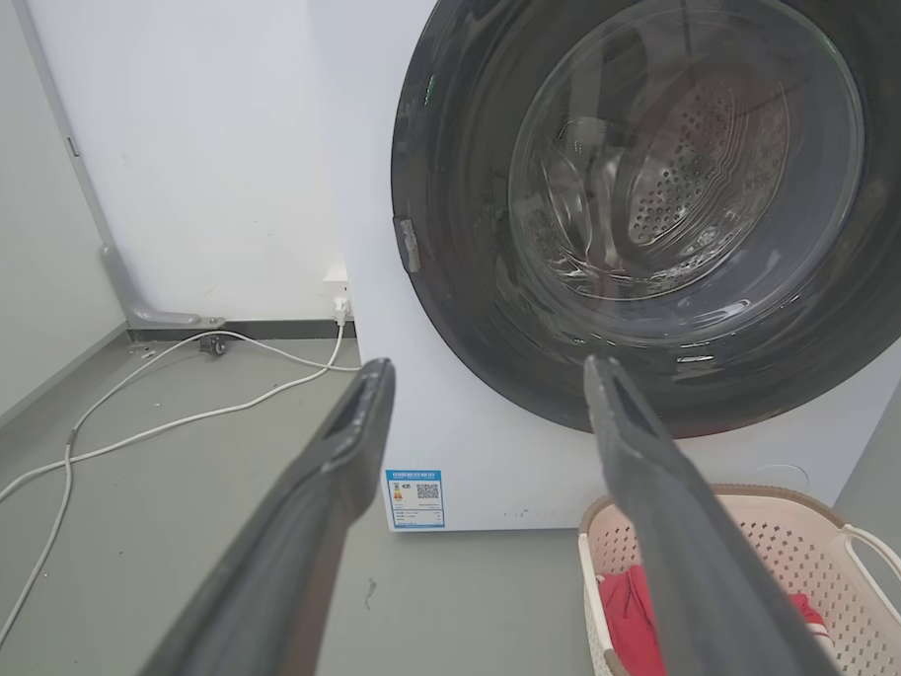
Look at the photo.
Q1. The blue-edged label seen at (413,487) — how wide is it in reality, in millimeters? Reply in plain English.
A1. The real width of the blue-edged label seen at (413,487) is roughly 70 mm.

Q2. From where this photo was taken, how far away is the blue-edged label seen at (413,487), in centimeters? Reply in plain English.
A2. From where the picture was taken, the blue-edged label seen at (413,487) is about 62.4 cm away.

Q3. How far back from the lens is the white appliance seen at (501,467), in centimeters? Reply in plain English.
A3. The distance from the camera to the white appliance seen at (501,467) is 60.6 cm.

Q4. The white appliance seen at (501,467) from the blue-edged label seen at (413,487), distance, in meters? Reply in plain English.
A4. The vector from the white appliance seen at (501,467) to the blue-edged label seen at (413,487) has a length of 0.119 m.

